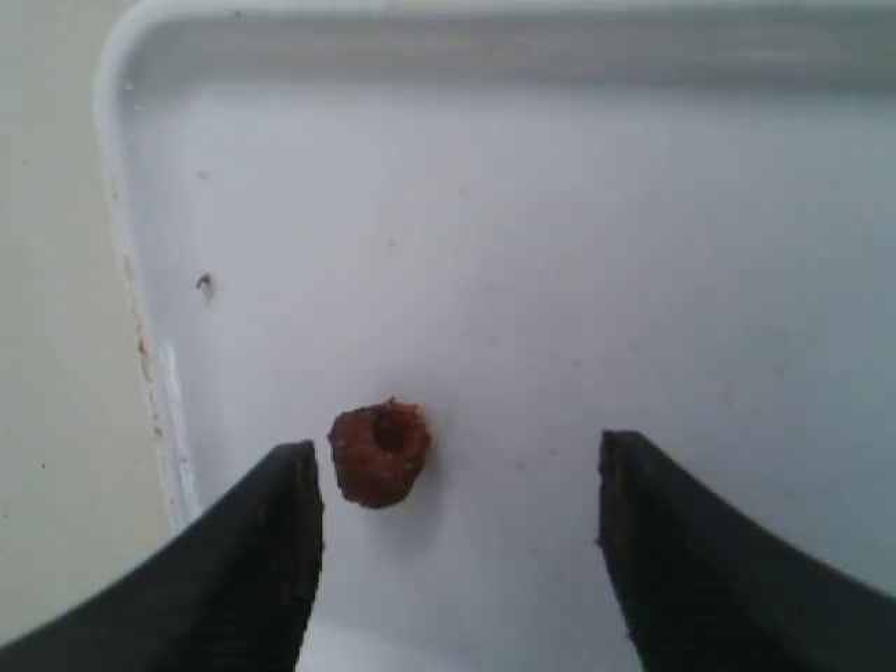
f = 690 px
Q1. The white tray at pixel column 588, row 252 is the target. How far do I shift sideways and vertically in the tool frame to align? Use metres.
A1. Move 0.028 metres right and 0.032 metres up.

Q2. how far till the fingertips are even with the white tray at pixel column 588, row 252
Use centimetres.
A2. The white tray at pixel column 588, row 252 is 3.6 centimetres ahead.

